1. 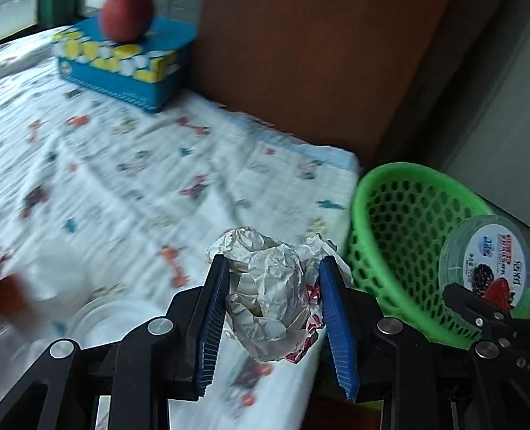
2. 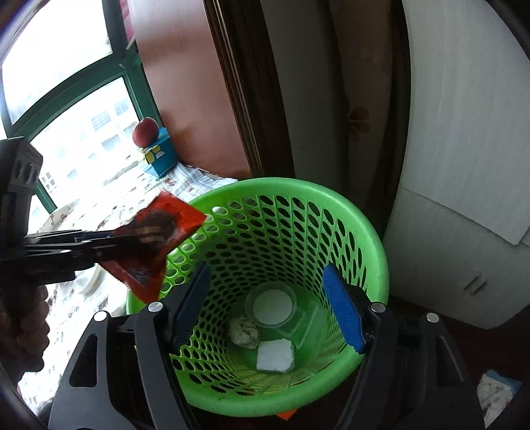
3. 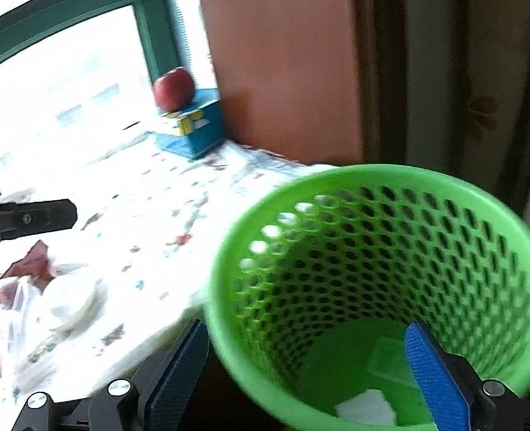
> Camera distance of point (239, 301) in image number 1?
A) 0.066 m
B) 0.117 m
B)
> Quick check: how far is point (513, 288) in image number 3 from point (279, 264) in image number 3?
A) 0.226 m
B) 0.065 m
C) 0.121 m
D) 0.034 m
A)
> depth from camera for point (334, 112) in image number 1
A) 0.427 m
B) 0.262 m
A)
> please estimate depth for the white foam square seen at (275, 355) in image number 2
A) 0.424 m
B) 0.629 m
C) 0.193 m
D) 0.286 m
D)
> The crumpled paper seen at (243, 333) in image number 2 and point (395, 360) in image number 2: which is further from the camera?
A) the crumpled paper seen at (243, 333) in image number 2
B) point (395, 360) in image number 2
A)
